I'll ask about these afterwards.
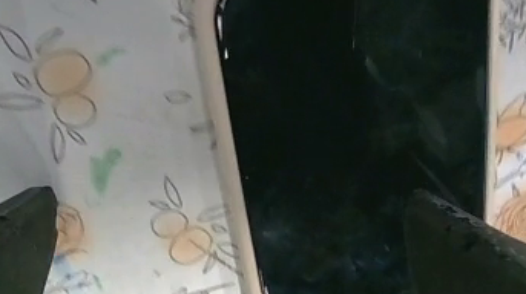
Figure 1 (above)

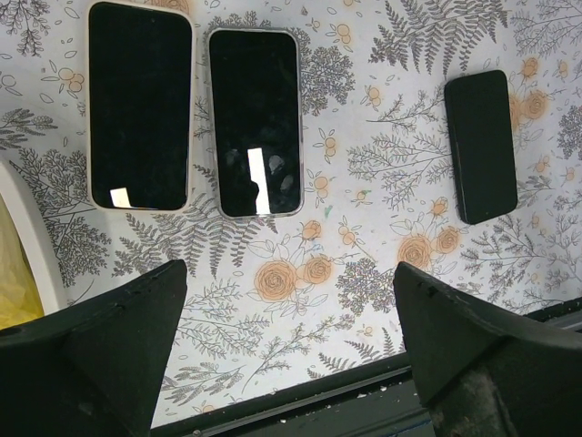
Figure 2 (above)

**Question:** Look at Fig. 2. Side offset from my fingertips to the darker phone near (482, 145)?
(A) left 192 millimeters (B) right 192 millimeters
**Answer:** B

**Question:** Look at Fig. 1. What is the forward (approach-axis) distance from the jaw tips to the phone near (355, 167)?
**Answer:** 13 millimeters

